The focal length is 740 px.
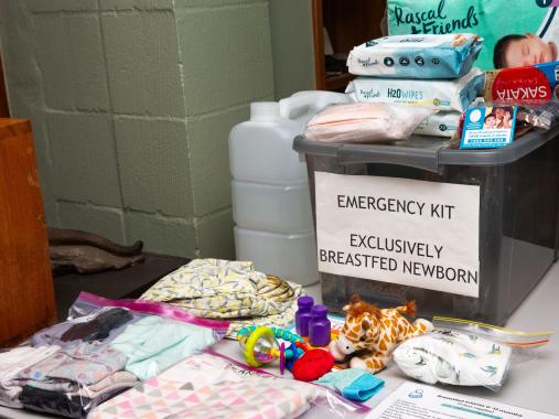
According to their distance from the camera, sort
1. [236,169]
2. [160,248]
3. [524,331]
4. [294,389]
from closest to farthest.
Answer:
[294,389]
[524,331]
[236,169]
[160,248]

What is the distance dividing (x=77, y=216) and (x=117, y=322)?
0.76 m

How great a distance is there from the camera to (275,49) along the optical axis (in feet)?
6.37

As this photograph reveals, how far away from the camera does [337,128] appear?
128 centimetres

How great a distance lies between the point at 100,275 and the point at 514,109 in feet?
3.19

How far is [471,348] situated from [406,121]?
40cm

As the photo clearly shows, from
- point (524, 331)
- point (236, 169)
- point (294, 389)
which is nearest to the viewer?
point (294, 389)

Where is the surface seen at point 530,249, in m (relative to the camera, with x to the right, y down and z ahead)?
(0.47, 0.08, 1.37)

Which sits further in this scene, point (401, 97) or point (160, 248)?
point (160, 248)

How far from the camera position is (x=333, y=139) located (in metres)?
1.29

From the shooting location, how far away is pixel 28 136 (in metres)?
1.37

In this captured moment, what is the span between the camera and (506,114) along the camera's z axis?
119cm

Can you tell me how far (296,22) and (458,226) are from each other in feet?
2.96

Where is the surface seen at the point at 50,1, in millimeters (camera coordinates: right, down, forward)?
(-573, -520, 1869)

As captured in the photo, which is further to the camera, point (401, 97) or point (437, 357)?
point (401, 97)

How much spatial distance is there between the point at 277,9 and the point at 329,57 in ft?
0.63

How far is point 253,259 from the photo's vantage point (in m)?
1.61

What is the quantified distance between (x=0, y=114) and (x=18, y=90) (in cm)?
8

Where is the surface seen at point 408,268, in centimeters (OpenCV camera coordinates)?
(22, 10, 127)

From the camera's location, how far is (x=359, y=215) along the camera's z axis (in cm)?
130

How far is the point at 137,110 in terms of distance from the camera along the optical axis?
1.81 metres

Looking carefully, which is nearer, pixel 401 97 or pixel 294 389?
pixel 294 389

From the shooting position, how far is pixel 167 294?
1424 millimetres
